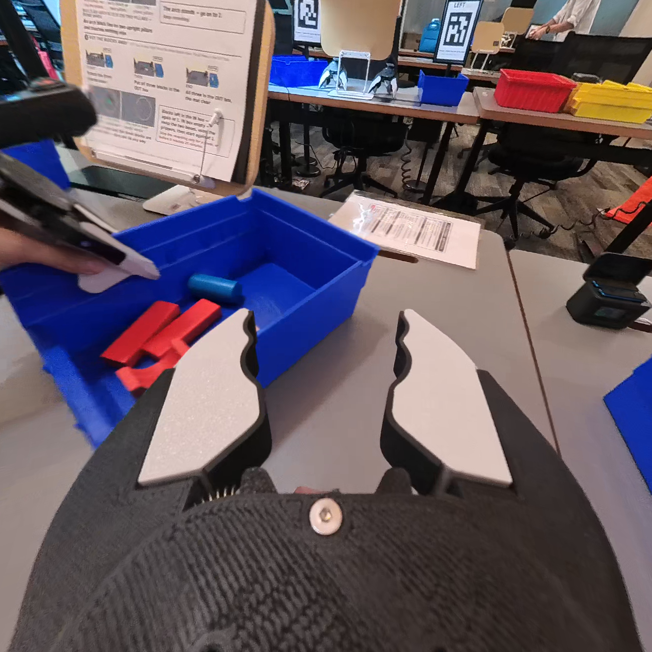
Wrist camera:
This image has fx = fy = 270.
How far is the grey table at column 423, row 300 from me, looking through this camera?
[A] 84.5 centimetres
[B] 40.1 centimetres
[B]
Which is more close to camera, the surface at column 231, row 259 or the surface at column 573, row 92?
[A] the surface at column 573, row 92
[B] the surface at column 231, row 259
[B]
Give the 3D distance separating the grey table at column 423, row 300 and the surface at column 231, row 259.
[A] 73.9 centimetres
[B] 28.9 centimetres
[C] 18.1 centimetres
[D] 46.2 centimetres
[B]
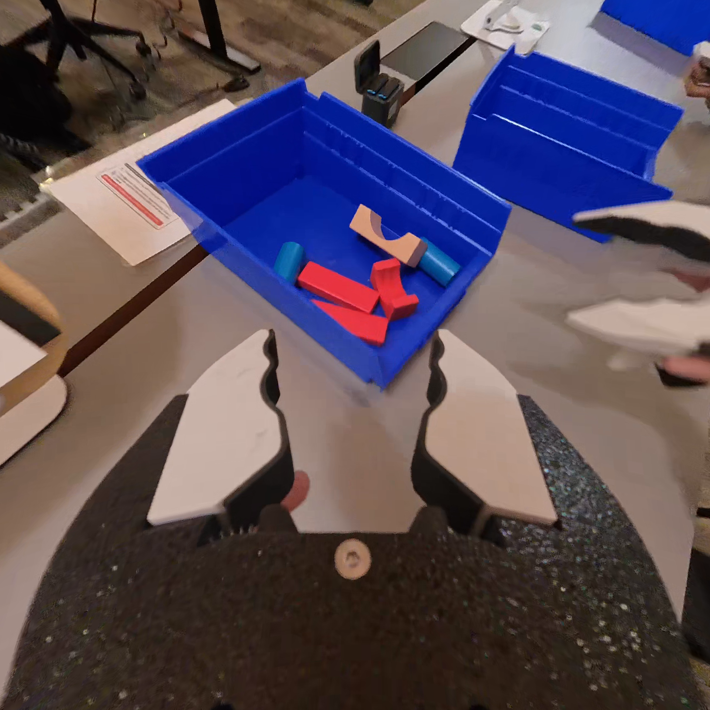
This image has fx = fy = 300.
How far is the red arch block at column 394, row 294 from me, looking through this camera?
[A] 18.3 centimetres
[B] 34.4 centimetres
[B]
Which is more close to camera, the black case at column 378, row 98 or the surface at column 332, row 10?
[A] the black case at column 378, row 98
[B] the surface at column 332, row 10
[A]
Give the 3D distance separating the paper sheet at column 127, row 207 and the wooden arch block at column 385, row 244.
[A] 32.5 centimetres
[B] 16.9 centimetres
[A]
